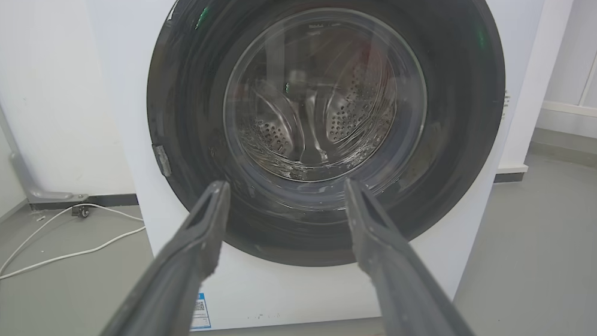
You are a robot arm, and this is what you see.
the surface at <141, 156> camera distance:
43 cm
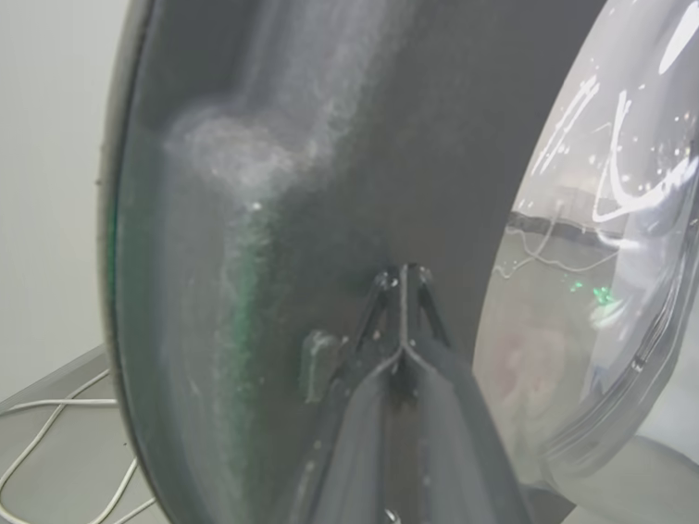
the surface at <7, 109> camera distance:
72 cm
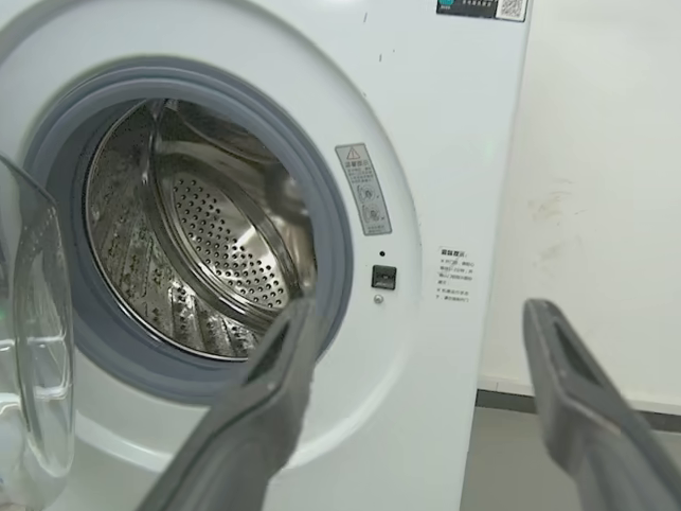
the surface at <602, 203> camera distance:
94 cm
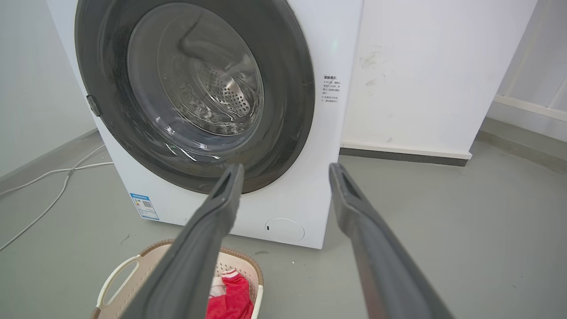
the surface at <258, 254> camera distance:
66 cm
